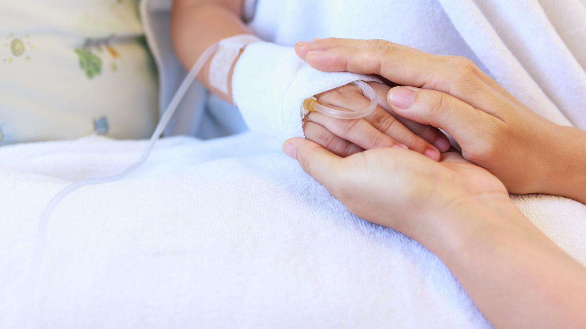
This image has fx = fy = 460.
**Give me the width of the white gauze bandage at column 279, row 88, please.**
68 millimeters.

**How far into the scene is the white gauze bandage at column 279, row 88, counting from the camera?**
314 millimeters.

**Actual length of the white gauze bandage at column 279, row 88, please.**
105 millimeters.

